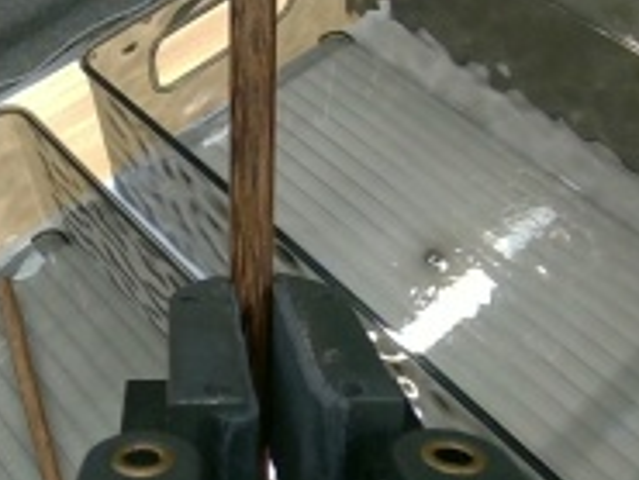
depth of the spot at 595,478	28.0 cm.
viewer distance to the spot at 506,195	35.1 cm.
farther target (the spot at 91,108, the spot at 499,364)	The spot at 91,108.
